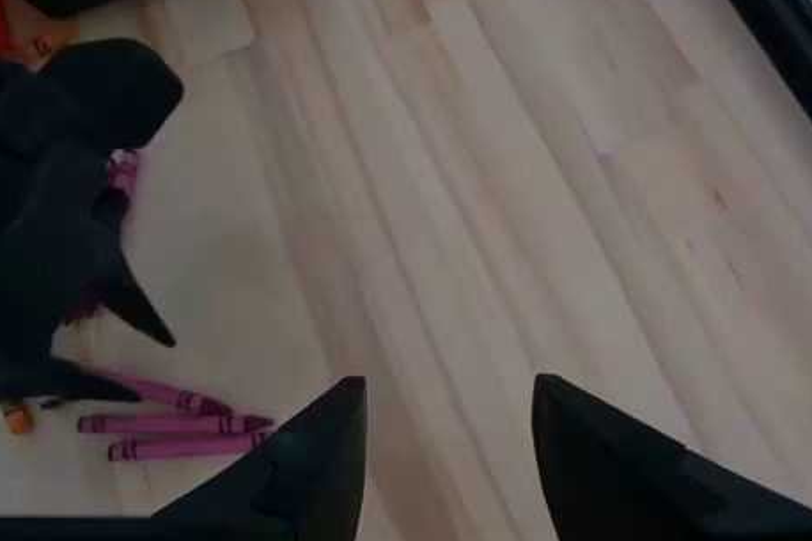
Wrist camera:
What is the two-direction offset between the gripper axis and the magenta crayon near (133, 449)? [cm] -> left 13.2, down 10.2
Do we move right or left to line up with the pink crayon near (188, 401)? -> left
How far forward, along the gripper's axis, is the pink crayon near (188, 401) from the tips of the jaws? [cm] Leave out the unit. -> 13.8
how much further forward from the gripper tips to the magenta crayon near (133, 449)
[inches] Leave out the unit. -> 5.0
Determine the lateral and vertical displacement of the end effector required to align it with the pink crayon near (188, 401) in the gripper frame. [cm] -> left 10.8, down 8.3
